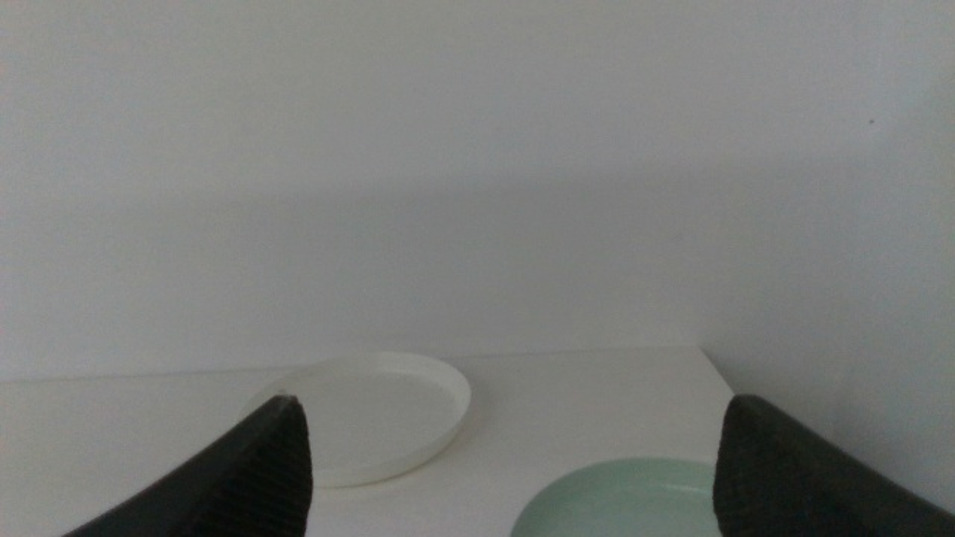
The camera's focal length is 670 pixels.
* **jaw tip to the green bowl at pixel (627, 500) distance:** 364 millimeters
